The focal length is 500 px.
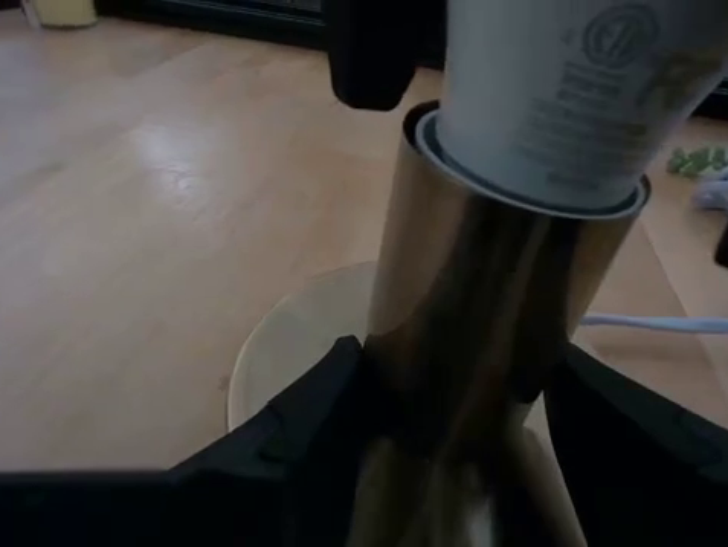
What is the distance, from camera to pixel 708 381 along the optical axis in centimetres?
14.6

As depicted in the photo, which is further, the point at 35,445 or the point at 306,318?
the point at 306,318

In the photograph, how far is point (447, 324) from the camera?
0.078m

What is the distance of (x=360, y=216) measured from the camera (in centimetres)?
21.7

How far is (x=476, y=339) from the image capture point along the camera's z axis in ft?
0.256

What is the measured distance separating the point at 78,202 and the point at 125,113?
3.87 inches

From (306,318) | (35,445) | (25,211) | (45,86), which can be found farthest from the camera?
(45,86)

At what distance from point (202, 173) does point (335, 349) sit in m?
0.163

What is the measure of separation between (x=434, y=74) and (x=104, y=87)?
0.780 ft

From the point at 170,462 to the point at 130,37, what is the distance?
39.5cm

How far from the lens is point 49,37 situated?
0.387 meters

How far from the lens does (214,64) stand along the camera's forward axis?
0.371 meters

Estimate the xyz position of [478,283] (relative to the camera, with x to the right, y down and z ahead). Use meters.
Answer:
(0.017, 0.001, 0.072)

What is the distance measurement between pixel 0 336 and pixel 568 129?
0.159 meters

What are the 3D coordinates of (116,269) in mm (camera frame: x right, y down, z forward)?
(-83, -1, 175)

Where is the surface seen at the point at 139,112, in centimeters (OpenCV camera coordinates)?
(-12.5, -9.0, 28.8)

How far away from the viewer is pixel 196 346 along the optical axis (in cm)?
14.9

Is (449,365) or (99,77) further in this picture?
(99,77)

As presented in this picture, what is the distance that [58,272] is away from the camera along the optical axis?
0.172 metres

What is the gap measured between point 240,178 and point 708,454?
0.214 meters

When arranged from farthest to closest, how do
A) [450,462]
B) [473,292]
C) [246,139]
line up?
1. [246,139]
2. [450,462]
3. [473,292]

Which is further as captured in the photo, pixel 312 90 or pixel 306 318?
pixel 312 90

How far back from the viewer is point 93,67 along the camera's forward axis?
0.340 m
